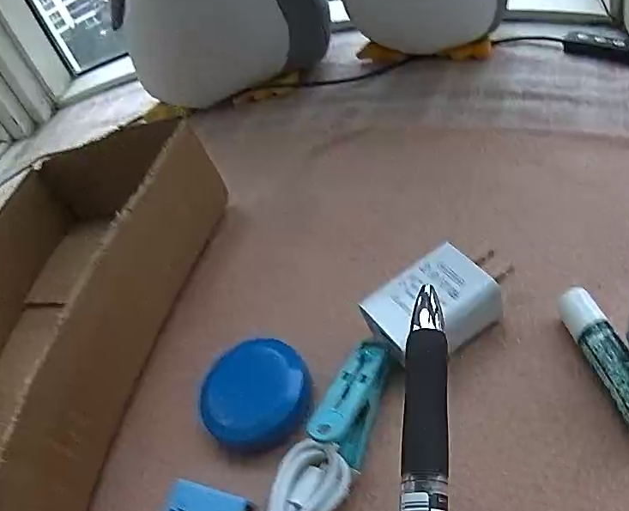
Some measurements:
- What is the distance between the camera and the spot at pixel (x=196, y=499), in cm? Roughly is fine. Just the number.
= 20
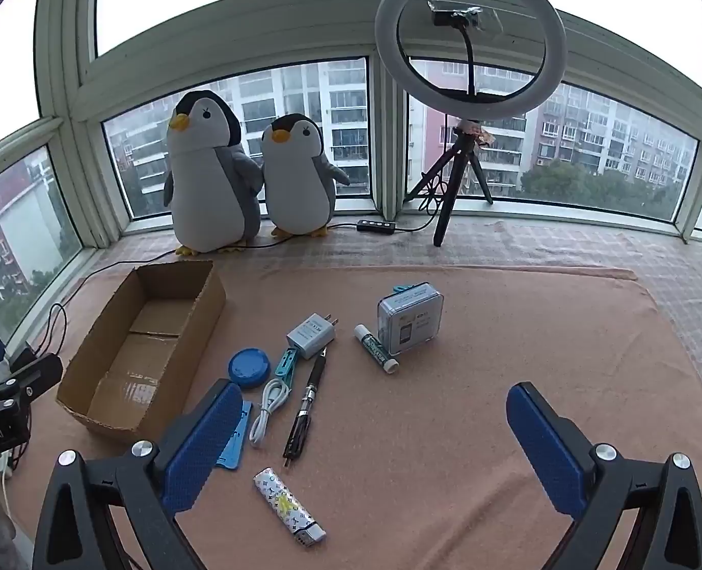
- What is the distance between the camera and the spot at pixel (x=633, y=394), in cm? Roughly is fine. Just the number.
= 25
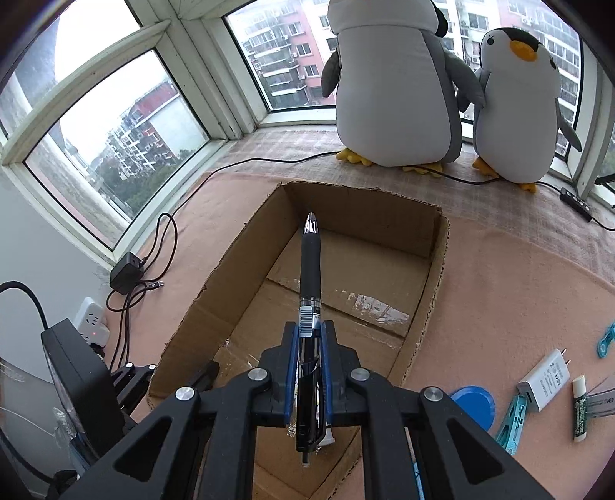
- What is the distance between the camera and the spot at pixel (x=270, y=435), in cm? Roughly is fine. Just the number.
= 16
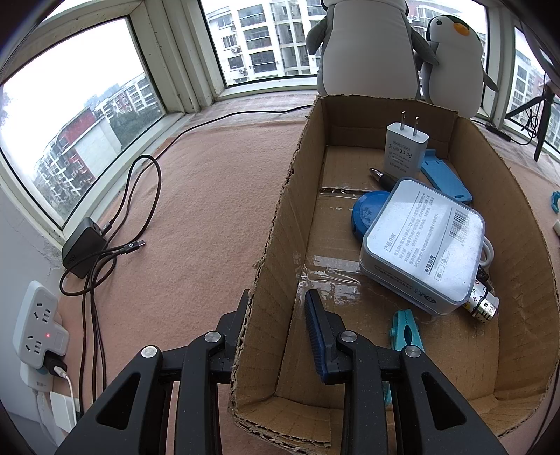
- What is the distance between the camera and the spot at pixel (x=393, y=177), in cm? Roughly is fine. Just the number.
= 18
